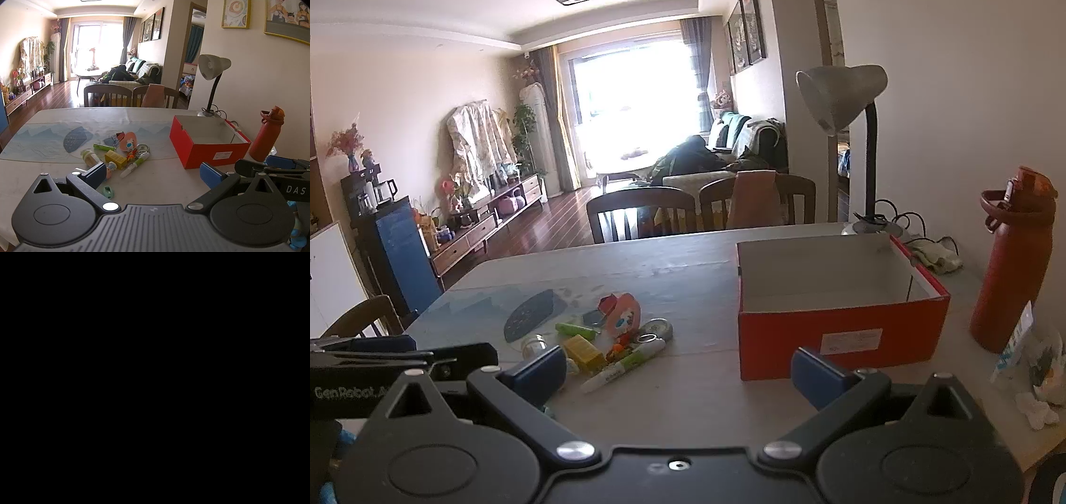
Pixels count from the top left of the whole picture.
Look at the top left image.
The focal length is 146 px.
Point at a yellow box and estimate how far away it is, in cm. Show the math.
Location: (116, 159)
Opposite edges: (105, 153), (126, 166)
Size in the image = √((126 - 105)² + (166 - 153)²) = 25 px
Actual size ≈ 7.7 cm
Depth = focal length · actual size / size in the image = 146 · 7.7 / 25 = 45.0 cm
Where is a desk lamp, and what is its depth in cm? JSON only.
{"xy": [211, 77], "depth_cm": 65.8}
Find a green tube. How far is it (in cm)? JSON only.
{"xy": [105, 146], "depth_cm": 49.8}
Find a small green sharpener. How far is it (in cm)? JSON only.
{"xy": [108, 191], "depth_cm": 33.9}
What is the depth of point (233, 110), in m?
0.928
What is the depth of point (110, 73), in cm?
235.1
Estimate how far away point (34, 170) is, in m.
0.344
